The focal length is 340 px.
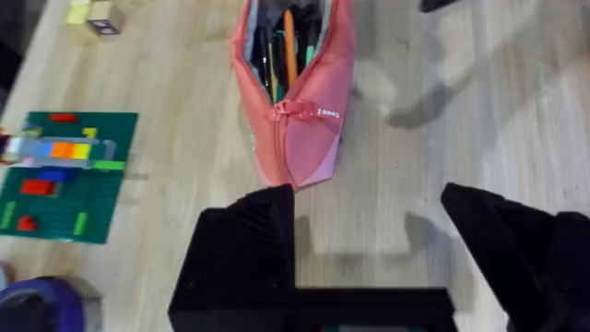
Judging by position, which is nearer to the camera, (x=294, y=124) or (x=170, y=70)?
(x=294, y=124)

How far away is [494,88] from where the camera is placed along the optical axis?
36.0 cm

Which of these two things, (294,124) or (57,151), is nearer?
(294,124)

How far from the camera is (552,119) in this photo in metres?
0.341

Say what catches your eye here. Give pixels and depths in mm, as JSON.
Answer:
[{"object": "bag", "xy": [304, 138], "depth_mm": 306}]

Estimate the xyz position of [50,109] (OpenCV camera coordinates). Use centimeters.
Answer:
(-32.3, -8.0, 44.7)

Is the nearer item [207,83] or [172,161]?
[172,161]

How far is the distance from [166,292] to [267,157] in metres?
0.178

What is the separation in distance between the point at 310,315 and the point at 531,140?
0.354 metres

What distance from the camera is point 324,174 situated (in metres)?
0.342

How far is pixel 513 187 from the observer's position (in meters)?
0.327

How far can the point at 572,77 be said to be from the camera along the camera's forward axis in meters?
0.350

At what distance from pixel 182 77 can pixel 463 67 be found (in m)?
0.334

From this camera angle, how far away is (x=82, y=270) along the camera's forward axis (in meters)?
0.368

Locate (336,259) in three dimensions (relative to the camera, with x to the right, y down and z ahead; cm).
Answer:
(4.3, 8.9, 33.2)

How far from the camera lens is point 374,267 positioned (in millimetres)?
324

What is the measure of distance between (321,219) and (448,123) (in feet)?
0.555

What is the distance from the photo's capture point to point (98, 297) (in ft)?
1.161
